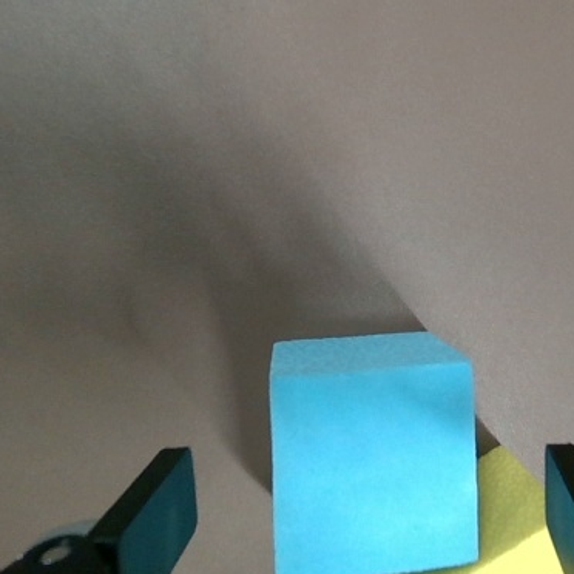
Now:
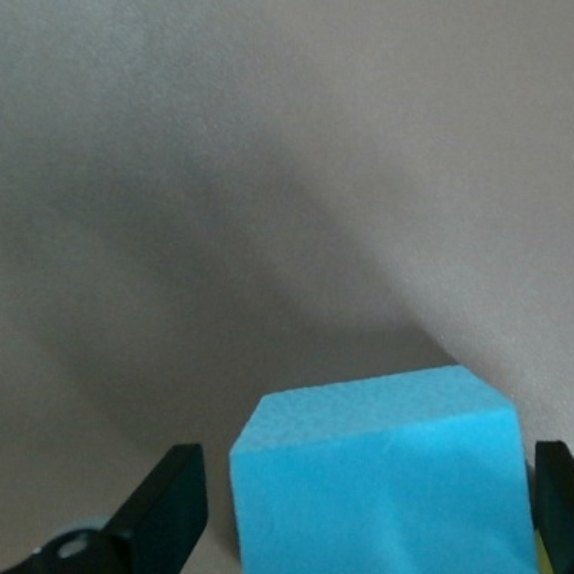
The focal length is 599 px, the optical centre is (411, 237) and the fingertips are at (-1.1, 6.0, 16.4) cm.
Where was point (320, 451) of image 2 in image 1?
[333, 381]
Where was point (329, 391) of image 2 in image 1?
[327, 342]
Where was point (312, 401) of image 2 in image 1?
[316, 349]
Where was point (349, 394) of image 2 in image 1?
[345, 346]
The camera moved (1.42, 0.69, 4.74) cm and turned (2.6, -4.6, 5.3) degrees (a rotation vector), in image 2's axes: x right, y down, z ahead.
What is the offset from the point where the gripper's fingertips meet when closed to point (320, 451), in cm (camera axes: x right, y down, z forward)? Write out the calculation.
Match in image 1: (333, 381)
Lens distortion: small
With the camera's turn undone = (333, 381) rotated by (-2.6, 4.6, -5.3) degrees = (396, 413)
Disparity in x = 396 - 320 = 76 px
Pixels from centre = 396 - 411 = -15 px
Depth = (focal length * move right - pixels from centre * move ahead) / disparity = (599 * 1.42 - (-15) * 4.74) / 76 = (850.58 - (-71.1)) / 76 = 921.68 / 76 = 12.1 cm
Right of the camera = (x - centre x) * depth / focal length = (320 - 411) * 12.1 / 599 = -1.8 cm
Down from the camera = (y - centre y) * depth / focal length = (451 - 237) * 12.1 / 599 = 4.3 cm
Offset = (right, down, depth) - fingertips = (-1.8, 4.3, 12.1) - (-1.1, 6.0, 16.4) = (-0.7, -1.7, -4.3) cm
Between the fingers? no
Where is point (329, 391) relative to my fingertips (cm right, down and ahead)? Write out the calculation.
Match in image 1: (327, 342)
Lens distortion: small
With the camera's turn undone = (327, 342) rotated by (-2.6, 4.6, -5.3) degrees = (386, 374)
Disparity in x = 386 - 329 = 57 px
Pixels from centre = 386 - 411 = -25 px
Depth = (focal length * move right - pixels from centre * move ahead) / disparity = (599 * 1.42 - (-25) * 4.74) / 57 = (850.58 - (-118.5)) / 57 = 969.08 / 57 = 17.0 cm
Right of the camera = (x - centre x) * depth / focal length = (329 - 411) * 17.0 / 599 = -2.3 cm
Down from the camera = (y - centre y) * depth / focal length = (391 - 237) * 17.0 / 599 = 4.4 cm
Offset = (right, down, depth) - fingertips = (-2.3, 4.4, 17.0) - (-1.1, 6.0, 16.4) = (-1.2, -1.6, 0.6) cm
Between the fingers? maybe
